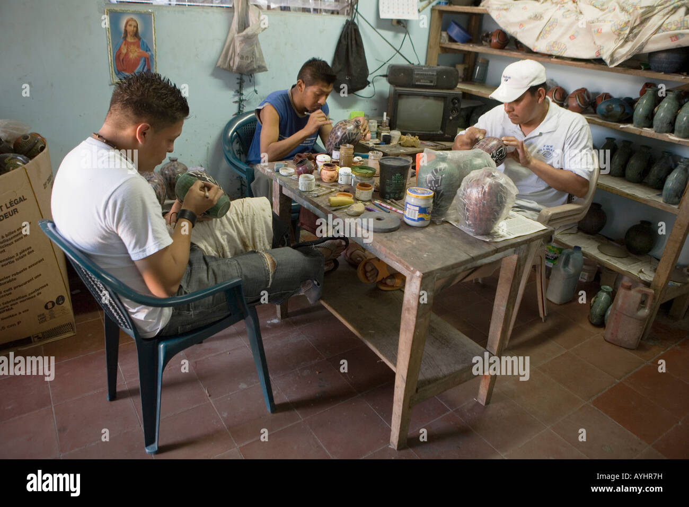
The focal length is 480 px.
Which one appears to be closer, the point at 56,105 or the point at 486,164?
the point at 486,164

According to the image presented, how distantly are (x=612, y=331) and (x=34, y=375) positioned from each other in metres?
3.08

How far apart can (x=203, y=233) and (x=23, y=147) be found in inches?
49.4

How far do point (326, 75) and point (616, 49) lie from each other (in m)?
1.77

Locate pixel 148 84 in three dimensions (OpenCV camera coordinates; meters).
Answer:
(-0.65, -0.56, 1.58)

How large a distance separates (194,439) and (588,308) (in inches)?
99.1

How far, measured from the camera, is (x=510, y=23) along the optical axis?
3635 millimetres

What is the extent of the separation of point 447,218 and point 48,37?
272 centimetres

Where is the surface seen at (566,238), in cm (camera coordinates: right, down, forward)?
(156, -11, 336)

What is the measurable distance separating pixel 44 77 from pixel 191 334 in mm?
2266

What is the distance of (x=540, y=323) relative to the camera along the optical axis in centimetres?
292

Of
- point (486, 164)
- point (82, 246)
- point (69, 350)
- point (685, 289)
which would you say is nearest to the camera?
point (82, 246)

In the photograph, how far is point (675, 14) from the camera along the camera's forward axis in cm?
268

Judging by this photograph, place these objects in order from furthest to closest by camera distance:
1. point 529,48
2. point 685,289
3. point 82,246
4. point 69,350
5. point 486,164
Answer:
1. point 529,48
2. point 685,289
3. point 69,350
4. point 486,164
5. point 82,246

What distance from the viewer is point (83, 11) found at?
2977 mm

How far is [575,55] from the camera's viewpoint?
3.19 metres

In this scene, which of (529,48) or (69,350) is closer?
(69,350)

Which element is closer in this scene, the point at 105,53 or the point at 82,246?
the point at 82,246

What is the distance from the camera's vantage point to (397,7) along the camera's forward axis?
405 cm

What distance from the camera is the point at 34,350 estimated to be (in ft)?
8.00

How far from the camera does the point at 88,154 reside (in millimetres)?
1498

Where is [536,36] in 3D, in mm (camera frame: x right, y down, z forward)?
(1389, -1574, 3455)

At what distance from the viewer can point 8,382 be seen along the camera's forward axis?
2.23 m
